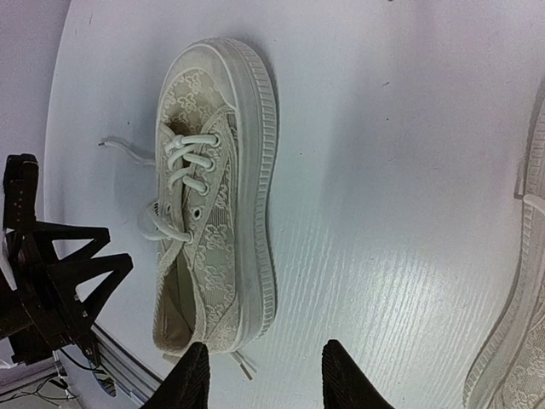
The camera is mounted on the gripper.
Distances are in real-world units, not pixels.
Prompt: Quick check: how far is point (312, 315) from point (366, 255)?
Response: 6.7 cm

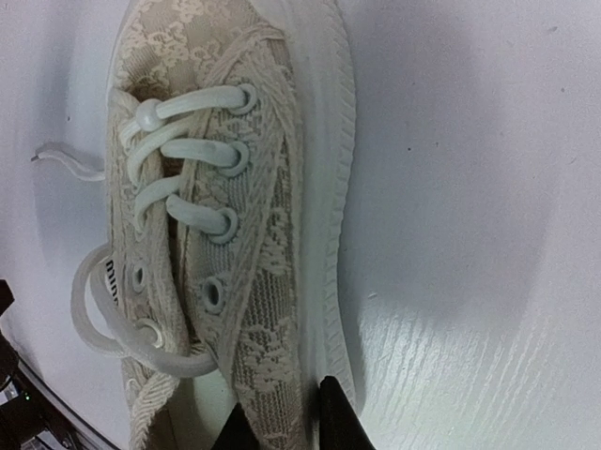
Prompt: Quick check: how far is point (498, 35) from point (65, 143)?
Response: 26.2 cm

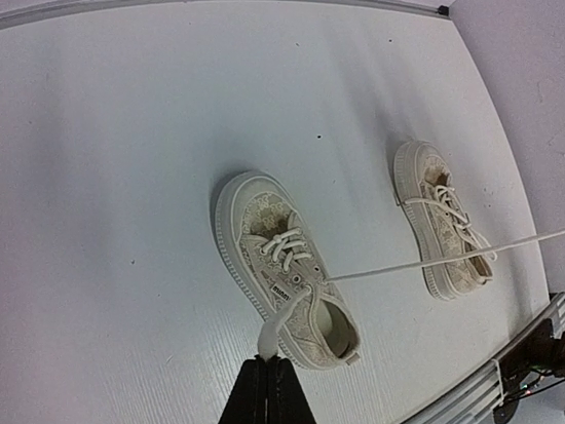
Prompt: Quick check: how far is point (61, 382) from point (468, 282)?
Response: 53.5 cm

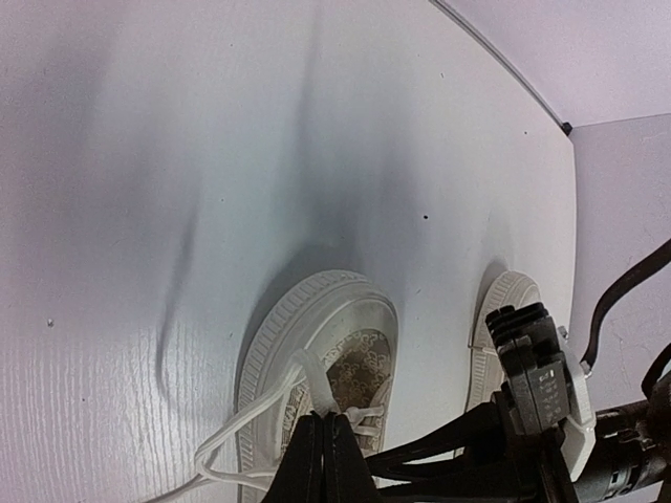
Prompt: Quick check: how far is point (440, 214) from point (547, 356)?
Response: 23.6 cm

